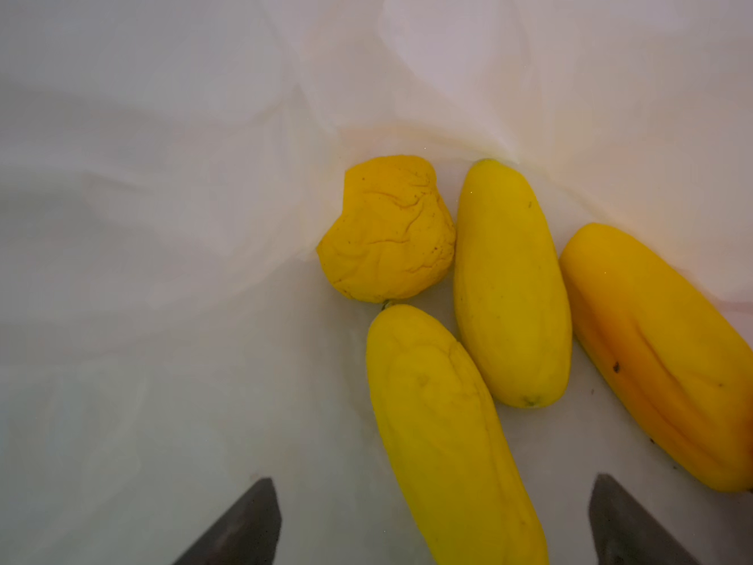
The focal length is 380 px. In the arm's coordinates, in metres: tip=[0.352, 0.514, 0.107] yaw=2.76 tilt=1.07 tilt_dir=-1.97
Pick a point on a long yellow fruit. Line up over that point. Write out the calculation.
Long yellow fruit: at (455, 455)
Going straight down, the gripper lands at: (424, 521)
Offset right in the picture ≈ 0.011 m
Offset up in the picture ≈ 0.018 m
Picture right, in the arm's axes = (cos(yaw), sin(yaw)) = (cos(2.76), sin(2.76)) = (-0.928, 0.372)
Picture up, in the arm's axes = (-sin(yaw), cos(yaw)) = (-0.372, -0.928)
Move = offset right × picture right + offset up × picture up = 0.011 × (-0.928, 0.372) + 0.018 × (-0.372, -0.928) = (-0.017, -0.013) m
Goal = tip + move = (0.352, 0.514) + (-0.017, -0.013) = (0.335, 0.501) m
Length of the move = √((-0.017)² + (-0.013)²) = 0.021 m
Lined up before the move (within 0.02 m)? 0.021 ≥ 0.02, so no
